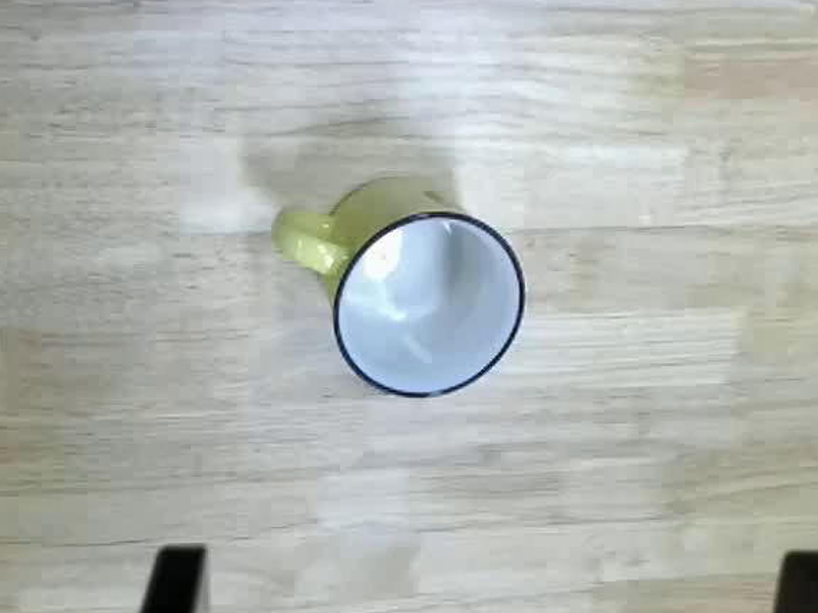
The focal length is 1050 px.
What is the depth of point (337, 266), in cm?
51.0
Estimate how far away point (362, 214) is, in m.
0.524
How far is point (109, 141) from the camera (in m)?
0.536
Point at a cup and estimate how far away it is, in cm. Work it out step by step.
Pixel: (418, 270)
Edges: (357, 188), (474, 379)
Apparent size = √((474 − 357)² + (379 − 188)²) = 224 px
True size ≈ 11.6 cm
Depth = focal length × true size ÷ apparent size = 1050 × 11.6 ÷ 224 = 54.4 cm
